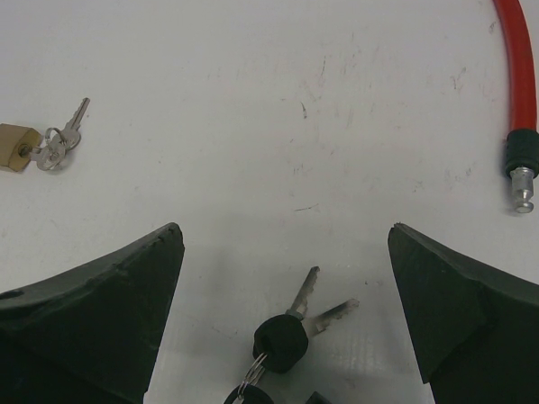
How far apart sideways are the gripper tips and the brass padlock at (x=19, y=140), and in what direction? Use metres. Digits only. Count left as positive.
+0.170
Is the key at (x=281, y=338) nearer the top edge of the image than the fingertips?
no
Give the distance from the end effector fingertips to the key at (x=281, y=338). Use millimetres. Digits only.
51
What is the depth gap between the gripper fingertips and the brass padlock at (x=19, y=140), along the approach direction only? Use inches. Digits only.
3.2
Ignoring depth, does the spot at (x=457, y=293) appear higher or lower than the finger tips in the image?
lower
